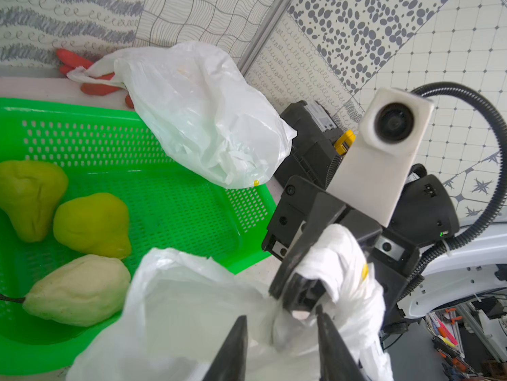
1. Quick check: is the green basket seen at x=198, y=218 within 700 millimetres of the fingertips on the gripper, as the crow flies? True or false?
True
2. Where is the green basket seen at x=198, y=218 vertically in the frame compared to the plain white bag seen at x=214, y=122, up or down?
Down
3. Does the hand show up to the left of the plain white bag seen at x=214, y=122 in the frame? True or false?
False
